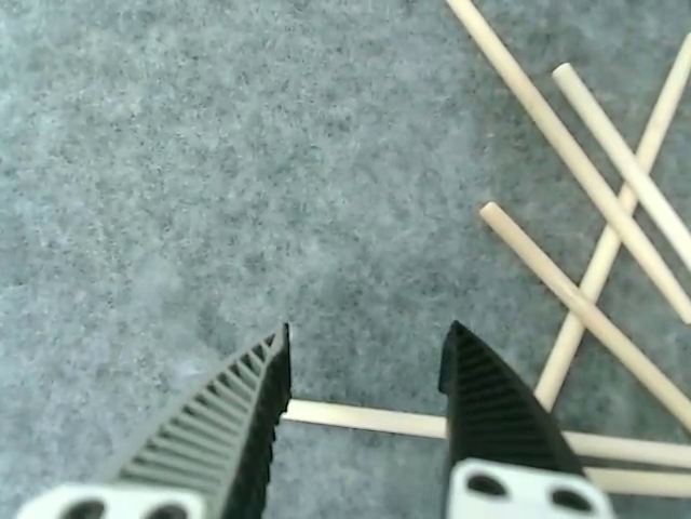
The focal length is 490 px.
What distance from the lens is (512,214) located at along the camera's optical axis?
15.5cm

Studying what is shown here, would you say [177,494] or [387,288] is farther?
[387,288]

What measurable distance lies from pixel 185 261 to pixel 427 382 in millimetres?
87

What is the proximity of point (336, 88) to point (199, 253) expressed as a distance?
0.231 feet

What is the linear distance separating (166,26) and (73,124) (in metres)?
0.046

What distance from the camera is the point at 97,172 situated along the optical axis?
0.163m

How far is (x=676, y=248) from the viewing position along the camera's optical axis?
151mm

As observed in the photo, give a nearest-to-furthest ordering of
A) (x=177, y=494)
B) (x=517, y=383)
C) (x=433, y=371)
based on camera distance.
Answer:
(x=177, y=494) < (x=517, y=383) < (x=433, y=371)

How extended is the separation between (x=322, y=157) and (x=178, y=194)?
0.160ft

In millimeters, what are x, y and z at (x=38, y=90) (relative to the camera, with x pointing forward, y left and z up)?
(167, 105, 58)

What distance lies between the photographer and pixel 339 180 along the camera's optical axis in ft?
0.520

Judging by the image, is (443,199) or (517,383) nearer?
(517,383)

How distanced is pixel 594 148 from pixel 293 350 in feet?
0.378

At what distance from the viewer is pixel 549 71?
0.158 meters

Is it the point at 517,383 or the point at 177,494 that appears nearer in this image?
the point at 177,494

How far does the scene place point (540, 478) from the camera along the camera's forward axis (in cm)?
7.5

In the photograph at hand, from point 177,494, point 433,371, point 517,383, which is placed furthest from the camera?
point 433,371

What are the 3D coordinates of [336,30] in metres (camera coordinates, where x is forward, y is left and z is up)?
(0.163, 0.003, 0.076)

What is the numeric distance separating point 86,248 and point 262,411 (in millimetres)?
98

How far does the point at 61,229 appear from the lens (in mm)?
162

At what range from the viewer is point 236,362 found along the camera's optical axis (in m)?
0.111

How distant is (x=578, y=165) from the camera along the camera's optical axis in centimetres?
15.2

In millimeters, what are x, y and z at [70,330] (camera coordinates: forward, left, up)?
(159, 89, -23)
